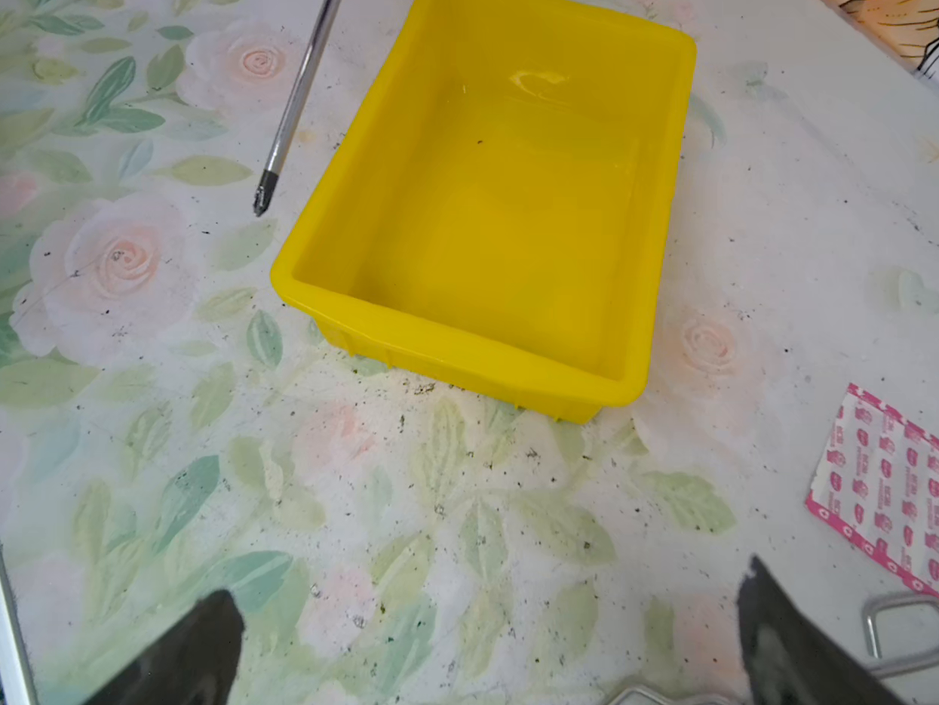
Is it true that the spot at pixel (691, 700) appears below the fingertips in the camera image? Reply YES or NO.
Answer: YES
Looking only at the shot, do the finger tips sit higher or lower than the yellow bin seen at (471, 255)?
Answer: lower
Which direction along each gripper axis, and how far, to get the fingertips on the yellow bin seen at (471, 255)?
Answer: 1.0 cm left, 2.3 cm down and 24.6 cm forward
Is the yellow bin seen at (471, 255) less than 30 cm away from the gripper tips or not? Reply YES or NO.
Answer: YES
